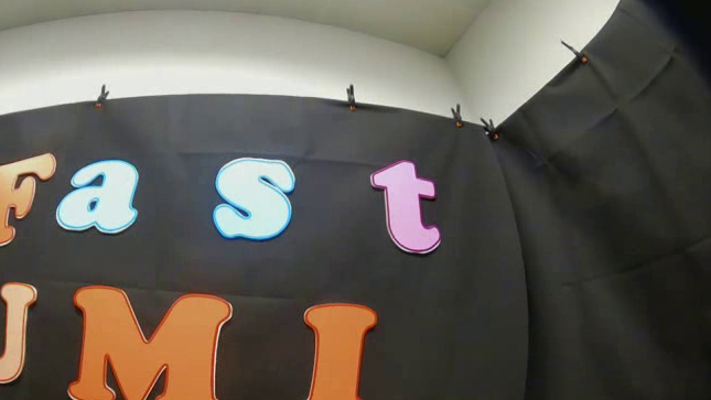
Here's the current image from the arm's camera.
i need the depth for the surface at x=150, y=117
around 1024 mm

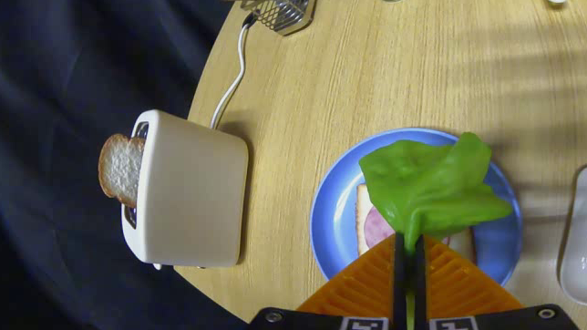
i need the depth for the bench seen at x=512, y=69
around 216 mm

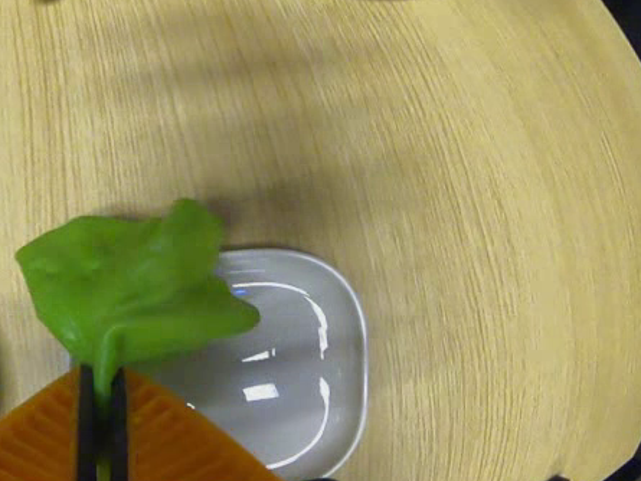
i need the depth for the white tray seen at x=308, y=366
around 226 mm

